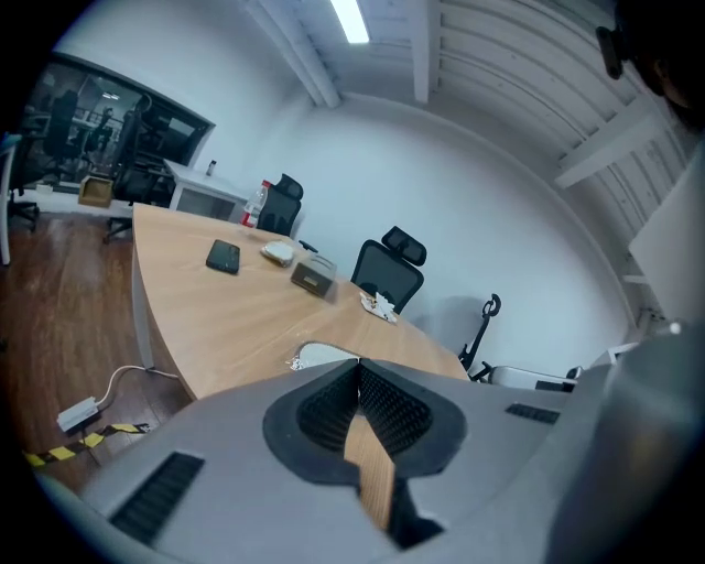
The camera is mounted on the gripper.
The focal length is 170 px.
Figure out the depth difference between the point at x=269, y=167 and the closer point at x=311, y=294
No need to be exact. Answer: About 1332 millimetres.
Estimate how far from the lens the point at x=226, y=290 is. No need to be exact. Answer: Approximately 273 millimetres.
Find the depth of the point at x=418, y=177. No need to be exact. Answer: About 1473 millimetres.
What distance is the point at x=234, y=336 from the camera at? No need to be exact. Answer: Estimated at 205 millimetres.
For this image, determine the depth of the point at x=441, y=270. No need to be exact. Answer: About 1497 millimetres.
